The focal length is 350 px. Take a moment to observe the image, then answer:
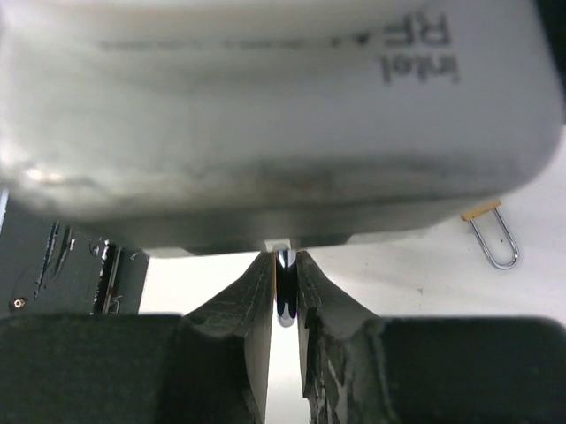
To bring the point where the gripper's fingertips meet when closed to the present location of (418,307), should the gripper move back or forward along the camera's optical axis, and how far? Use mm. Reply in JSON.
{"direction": "forward", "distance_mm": 126}

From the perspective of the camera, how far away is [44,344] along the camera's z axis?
3.3cm

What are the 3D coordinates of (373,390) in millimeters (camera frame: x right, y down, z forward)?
(8, 17, 33)

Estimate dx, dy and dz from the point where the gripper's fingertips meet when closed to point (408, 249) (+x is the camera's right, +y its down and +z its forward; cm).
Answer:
(9.9, 0.9, 13.0)

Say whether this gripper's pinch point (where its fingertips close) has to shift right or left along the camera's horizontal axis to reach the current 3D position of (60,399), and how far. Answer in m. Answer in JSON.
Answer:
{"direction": "left", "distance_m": 0.019}

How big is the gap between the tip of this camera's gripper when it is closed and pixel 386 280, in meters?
0.159

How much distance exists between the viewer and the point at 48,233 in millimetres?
333

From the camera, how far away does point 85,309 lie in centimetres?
32.4

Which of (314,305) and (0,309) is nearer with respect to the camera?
(314,305)

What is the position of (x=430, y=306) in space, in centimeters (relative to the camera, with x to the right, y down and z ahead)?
(11.4, 7.2, 27.4)

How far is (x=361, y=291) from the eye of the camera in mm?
283

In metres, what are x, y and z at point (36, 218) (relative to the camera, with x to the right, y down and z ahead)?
(-0.245, 0.003, 0.336)

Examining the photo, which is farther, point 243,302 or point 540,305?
point 540,305

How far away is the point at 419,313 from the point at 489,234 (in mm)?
83

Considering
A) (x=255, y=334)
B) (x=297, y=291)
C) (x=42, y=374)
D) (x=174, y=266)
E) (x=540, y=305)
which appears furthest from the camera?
(x=174, y=266)

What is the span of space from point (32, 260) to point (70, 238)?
0.045m

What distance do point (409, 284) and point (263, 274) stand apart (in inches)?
7.86

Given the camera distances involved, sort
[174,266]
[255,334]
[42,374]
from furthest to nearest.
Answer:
[174,266] > [255,334] > [42,374]

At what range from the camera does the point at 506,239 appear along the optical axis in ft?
0.878

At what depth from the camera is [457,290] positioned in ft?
0.889

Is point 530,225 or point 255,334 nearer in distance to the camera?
point 255,334

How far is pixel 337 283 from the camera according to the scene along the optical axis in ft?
0.942

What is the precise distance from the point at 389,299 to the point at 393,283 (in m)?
0.013

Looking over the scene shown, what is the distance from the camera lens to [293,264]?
0.129m

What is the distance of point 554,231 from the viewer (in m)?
0.262

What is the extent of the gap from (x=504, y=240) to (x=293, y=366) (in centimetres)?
19.7

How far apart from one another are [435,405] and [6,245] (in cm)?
42.5
